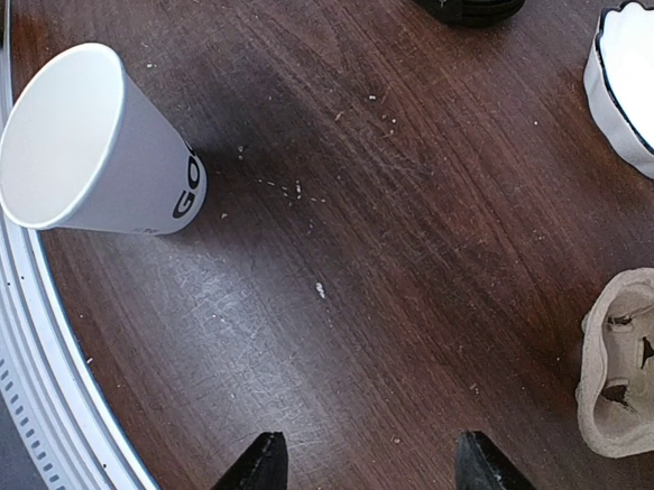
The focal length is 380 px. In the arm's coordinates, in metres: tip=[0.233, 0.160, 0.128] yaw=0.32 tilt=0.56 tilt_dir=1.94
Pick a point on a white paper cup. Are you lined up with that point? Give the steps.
White paper cup: at (93, 158)
Where the gripper would land: (377, 376)
Gap right in the image ≈ -0.105 m
Gap up in the image ≈ 0.095 m
Image right, in the arm's axes = (cos(yaw), sin(yaw)) = (cos(0.32), sin(0.32)) = (0.949, 0.315)
Image up, in the arm's axes = (-sin(yaw), cos(yaw)) = (-0.315, 0.949)
Move = gap right * image right + gap up * image up = -0.105 * (0.949, 0.315) + 0.095 * (-0.315, 0.949) = (-0.130, 0.057) m
Target = tip + move = (0.233, 0.160) + (-0.130, 0.057) = (0.103, 0.217) m
Length of the move = sqrt((-0.130)^2 + 0.057^2) = 0.142 m
Lined up (within 0.02 m)? 0.142 >= 0.02, so no
